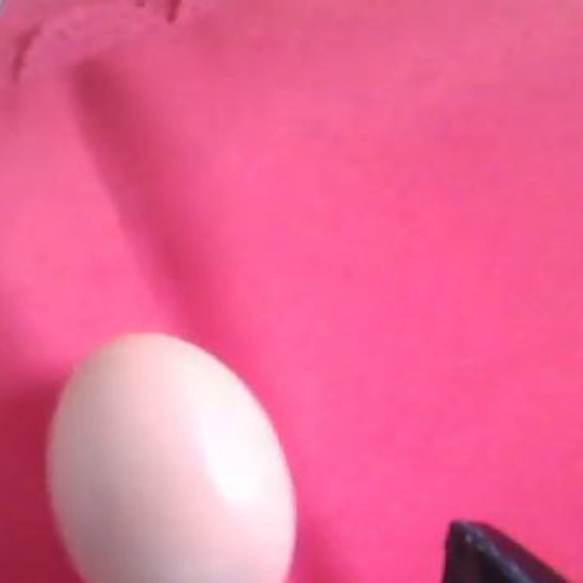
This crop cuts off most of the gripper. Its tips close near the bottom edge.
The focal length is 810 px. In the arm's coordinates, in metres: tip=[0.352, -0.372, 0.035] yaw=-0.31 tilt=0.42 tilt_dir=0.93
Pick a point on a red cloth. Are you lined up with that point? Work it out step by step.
Red cloth: at (446, 219)
Spot straight below the gripper: (204, 560)
Offset right in the picture: about 0.060 m
Offset up in the picture: about 0.065 m
Picture right, in the arm's axes = (cos(yaw), sin(yaw)) = (cos(-0.31), sin(-0.31)) = (0.952, -0.305)
Picture up, in the arm's axes = (-sin(yaw), cos(yaw)) = (0.305, 0.952)
Move = offset right * picture right + offset up * picture up = 0.060 * (0.952, -0.305) + 0.065 * (0.305, 0.952) = (0.077, 0.044) m
Goal = tip + move = (0.352, -0.372) + (0.077, 0.044) = (0.429, -0.328) m
Length of the move = sqrt(0.077^2 + 0.044^2) = 0.089 m
Lined up (within 0.02 m)? 0.089 >= 0.02, so no
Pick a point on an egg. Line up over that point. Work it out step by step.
Egg: at (169, 484)
Spot straight below the gripper: (204, 560)
Offset right in the picture: about -0.006 m
Offset up in the picture: about 0.012 m
Picture right, in the arm's axes = (cos(yaw), sin(yaw)) = (cos(-0.31), sin(-0.31)) = (0.952, -0.305)
Picture up, in the arm's axes = (-sin(yaw), cos(yaw)) = (0.305, 0.952)
Move = offset right * picture right + offset up * picture up = -0.006 * (0.952, -0.305) + 0.012 * (0.305, 0.952) = (-0.002, 0.013) m
Goal = tip + move = (0.352, -0.372) + (-0.002, 0.013) = (0.350, -0.359) m
Length of the move = sqrt((-0.002)^2 + 0.013^2) = 0.013 m
Lined up already (within 0.02 m)? 0.013 < 0.02, so yes
